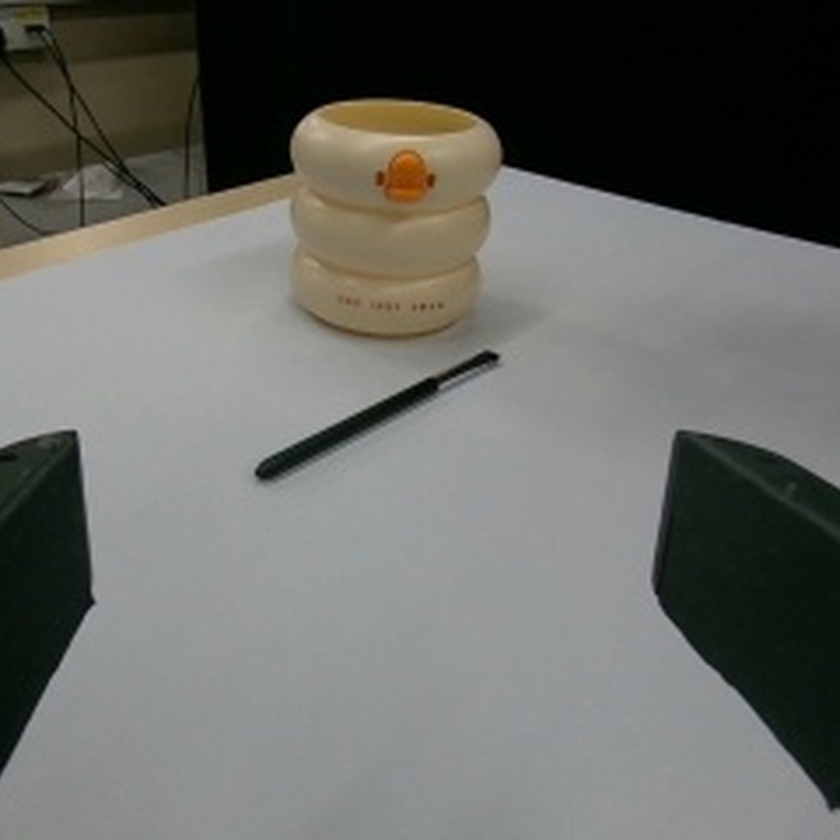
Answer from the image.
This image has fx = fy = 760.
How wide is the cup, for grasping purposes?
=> 96 millimeters.
